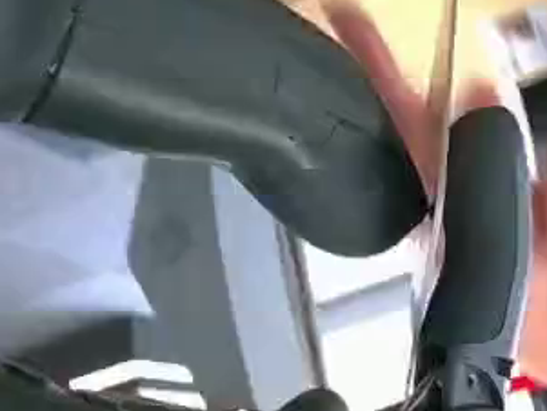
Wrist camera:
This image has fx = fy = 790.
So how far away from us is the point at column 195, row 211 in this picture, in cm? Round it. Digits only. 139
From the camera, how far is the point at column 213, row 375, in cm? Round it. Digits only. 129
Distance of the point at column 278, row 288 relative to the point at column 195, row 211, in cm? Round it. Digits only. 23
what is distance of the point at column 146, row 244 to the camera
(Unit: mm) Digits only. 1429
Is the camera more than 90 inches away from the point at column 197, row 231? no
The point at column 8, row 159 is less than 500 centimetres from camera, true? yes
